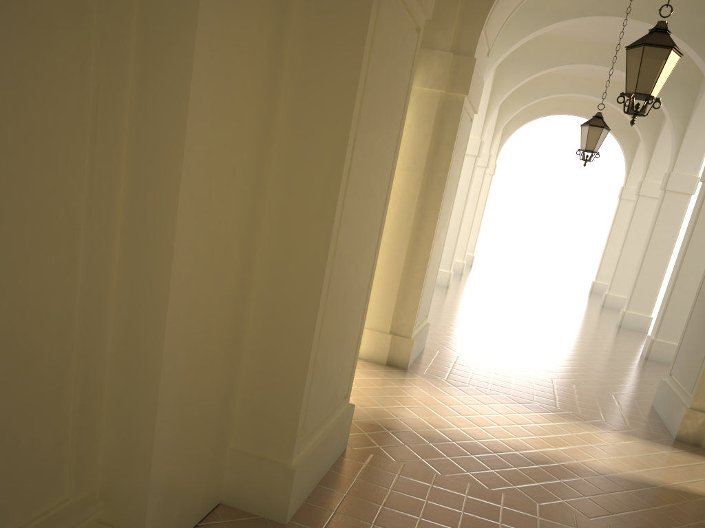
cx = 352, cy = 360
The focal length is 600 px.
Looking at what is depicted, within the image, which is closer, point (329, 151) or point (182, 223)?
point (182, 223)

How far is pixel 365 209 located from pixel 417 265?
12.7ft

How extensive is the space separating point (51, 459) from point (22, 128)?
1.52m

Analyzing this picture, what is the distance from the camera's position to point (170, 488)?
11.3 feet

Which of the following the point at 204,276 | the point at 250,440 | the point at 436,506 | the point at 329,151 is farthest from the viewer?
the point at 436,506

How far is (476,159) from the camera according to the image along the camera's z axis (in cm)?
1606

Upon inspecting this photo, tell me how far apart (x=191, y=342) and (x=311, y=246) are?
0.97 m

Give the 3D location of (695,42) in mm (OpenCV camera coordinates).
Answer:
(6249, -5793, 11000)

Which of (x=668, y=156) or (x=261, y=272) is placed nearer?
(x=261, y=272)

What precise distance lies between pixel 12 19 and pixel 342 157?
5.94 feet

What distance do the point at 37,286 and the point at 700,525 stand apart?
554 cm

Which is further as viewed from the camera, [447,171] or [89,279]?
[447,171]

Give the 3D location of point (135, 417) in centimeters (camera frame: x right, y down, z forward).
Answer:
(-113, 30, 313)

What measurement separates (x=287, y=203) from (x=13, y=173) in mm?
1675

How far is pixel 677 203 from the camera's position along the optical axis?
49.1 feet

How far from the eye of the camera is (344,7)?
3.34 metres

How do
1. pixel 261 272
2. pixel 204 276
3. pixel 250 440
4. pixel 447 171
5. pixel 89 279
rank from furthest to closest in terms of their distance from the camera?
pixel 447 171 → pixel 250 440 → pixel 261 272 → pixel 204 276 → pixel 89 279

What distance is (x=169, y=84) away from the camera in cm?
268

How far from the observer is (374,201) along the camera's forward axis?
4.45 m

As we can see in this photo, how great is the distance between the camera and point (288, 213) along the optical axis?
3696 millimetres

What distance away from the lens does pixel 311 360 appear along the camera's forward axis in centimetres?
391

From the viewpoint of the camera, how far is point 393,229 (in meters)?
7.93

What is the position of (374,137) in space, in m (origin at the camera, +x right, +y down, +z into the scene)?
(0.14, -1.48, 3.99)
